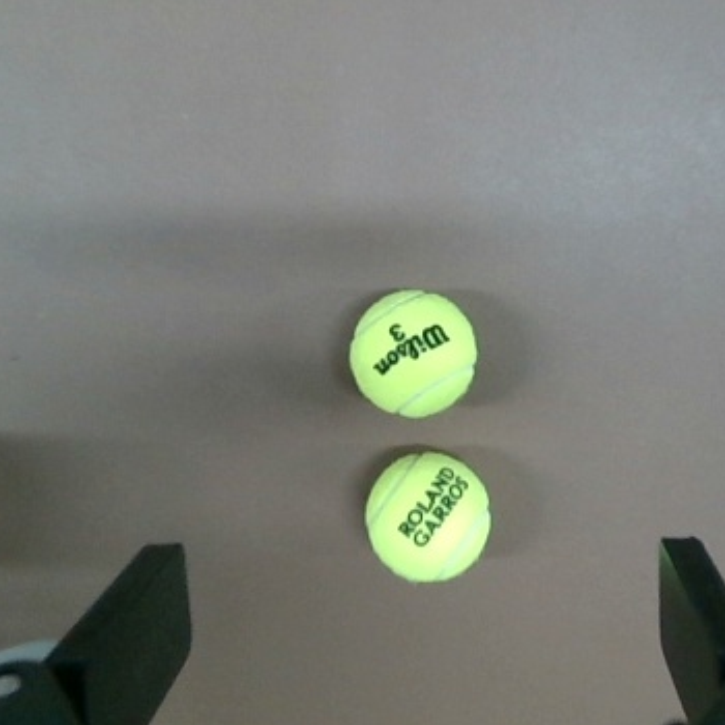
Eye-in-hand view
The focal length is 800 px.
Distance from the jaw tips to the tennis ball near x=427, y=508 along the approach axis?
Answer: 251mm
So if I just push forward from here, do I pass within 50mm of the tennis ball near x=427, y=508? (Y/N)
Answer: N
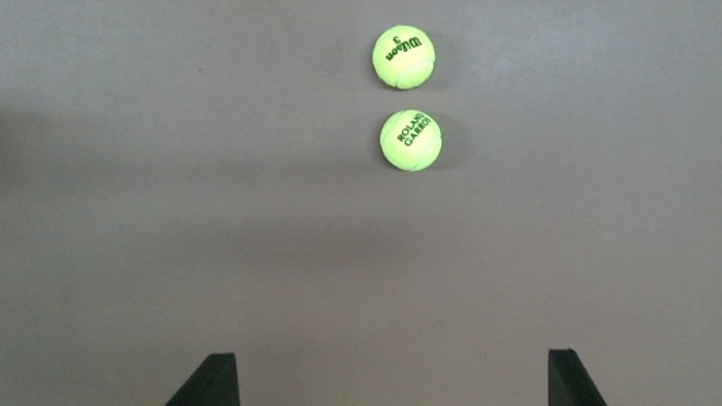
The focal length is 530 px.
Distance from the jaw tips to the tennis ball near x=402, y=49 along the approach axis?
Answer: 414mm
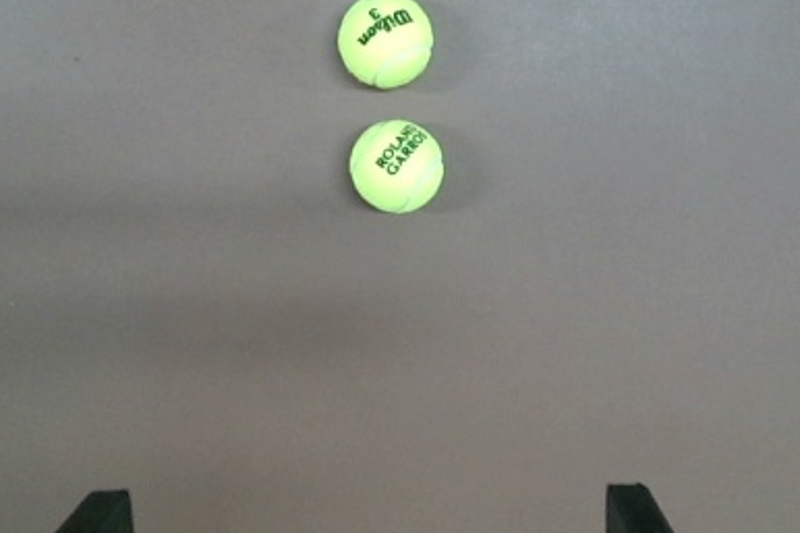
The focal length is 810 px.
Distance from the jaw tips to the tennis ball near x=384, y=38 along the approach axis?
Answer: 414mm
